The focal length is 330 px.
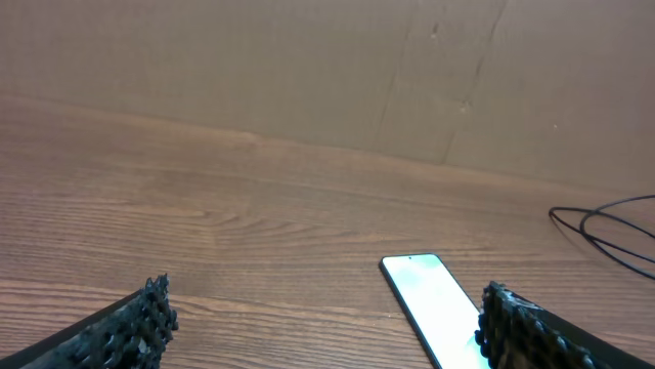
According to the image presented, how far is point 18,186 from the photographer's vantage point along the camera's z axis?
1.178 feet

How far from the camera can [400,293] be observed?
1.071ft

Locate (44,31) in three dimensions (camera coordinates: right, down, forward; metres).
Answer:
(-0.445, -0.241, 0.516)

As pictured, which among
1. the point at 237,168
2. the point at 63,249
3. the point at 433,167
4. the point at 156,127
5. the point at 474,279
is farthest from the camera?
the point at 433,167

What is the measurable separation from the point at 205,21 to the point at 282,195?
313mm

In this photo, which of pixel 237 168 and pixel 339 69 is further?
pixel 339 69

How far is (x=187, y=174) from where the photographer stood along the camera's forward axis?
0.444 m

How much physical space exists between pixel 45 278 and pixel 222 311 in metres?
0.147

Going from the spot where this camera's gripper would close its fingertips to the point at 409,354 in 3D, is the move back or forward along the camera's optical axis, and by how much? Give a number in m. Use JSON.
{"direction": "forward", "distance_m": 0.183}

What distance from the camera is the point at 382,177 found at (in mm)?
553

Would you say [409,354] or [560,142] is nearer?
[409,354]

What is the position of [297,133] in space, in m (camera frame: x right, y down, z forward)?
(-0.057, -0.095, 0.614)

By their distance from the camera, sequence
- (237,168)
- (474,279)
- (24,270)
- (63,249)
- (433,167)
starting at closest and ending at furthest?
(24,270) < (63,249) < (474,279) < (237,168) < (433,167)

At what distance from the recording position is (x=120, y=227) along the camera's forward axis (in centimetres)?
33.6

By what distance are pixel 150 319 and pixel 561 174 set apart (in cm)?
80.0

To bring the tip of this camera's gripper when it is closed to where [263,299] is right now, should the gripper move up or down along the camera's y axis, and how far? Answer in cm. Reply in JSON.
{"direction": "down", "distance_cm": 6.8}

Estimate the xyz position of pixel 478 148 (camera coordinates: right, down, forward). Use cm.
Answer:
(29.3, -7.3, 64.7)

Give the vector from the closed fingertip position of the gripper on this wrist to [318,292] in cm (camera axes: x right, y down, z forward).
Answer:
(-0.8, 6.8, 22.0)

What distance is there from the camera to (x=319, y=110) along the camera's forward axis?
0.596 m

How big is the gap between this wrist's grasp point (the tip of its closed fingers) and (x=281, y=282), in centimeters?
23.4

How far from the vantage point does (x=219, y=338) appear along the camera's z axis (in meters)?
0.257

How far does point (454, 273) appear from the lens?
1.243 ft

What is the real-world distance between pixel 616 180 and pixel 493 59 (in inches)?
15.93

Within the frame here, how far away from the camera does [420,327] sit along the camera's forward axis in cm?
29.6

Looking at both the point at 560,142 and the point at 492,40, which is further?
the point at 560,142

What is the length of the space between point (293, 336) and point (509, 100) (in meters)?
0.567

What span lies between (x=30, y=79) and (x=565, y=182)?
101.8 cm
